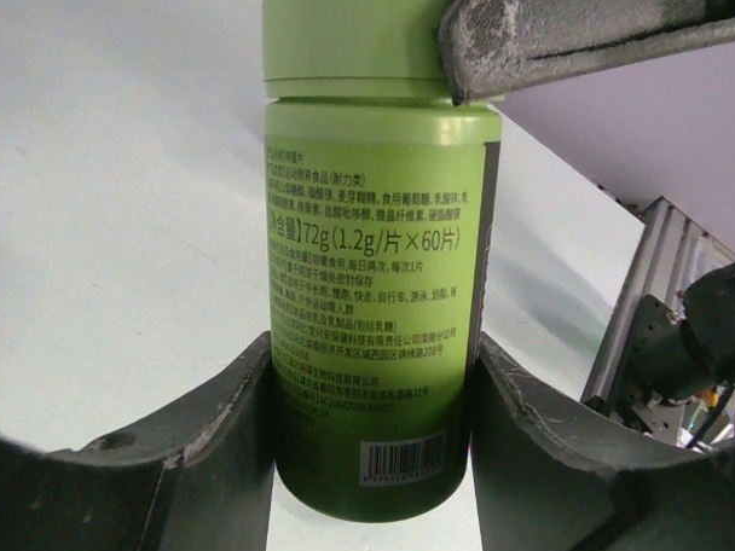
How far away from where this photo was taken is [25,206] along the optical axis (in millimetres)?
370

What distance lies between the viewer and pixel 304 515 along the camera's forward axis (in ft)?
1.06

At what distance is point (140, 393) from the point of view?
0.33 meters

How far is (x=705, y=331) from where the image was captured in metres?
0.41

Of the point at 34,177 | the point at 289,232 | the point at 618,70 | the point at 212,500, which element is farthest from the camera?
the point at 618,70

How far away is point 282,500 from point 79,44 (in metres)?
0.43

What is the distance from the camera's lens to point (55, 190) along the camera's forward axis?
0.38 meters

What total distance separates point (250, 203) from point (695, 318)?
0.38 metres

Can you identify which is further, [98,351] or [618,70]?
[618,70]

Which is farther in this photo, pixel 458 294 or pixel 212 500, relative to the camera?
pixel 458 294

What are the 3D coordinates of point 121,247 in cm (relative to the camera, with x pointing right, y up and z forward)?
(-17.5, 2.0, 37.8)

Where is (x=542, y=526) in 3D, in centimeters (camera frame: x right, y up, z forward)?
(2.6, -3.7, 7.6)

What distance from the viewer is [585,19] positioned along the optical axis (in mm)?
95

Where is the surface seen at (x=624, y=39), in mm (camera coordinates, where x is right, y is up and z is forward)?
(50, 46, 99)

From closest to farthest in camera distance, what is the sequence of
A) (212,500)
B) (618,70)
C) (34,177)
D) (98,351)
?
(212,500)
(98,351)
(34,177)
(618,70)

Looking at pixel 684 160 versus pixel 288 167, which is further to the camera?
pixel 684 160

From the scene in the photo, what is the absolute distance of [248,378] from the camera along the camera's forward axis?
0.352 feet

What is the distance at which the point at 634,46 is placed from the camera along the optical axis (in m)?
0.10

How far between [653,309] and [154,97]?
1.749 feet

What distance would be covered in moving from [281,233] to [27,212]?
34.5cm

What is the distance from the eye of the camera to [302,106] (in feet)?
0.30

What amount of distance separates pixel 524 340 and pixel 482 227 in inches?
15.33

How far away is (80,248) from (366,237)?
33.8 centimetres
